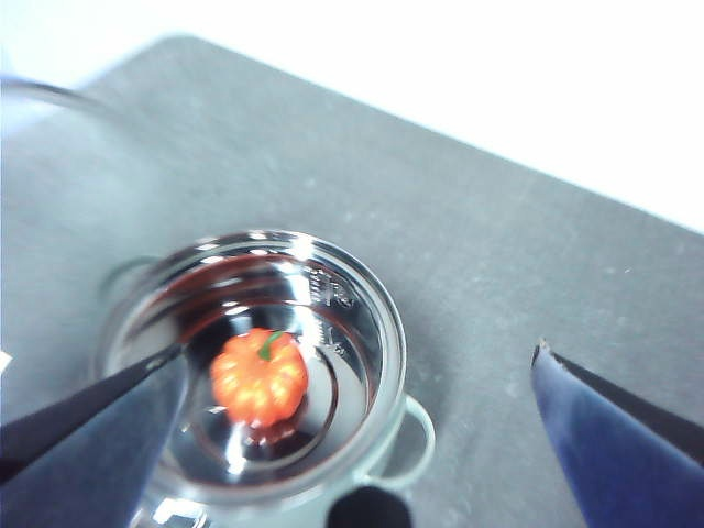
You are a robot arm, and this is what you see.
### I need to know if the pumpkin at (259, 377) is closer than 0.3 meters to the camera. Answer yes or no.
no

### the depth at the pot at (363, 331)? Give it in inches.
approximately 17.3 inches

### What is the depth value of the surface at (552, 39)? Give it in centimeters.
approximately 58.3 centimeters

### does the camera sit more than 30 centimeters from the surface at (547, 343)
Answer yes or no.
yes

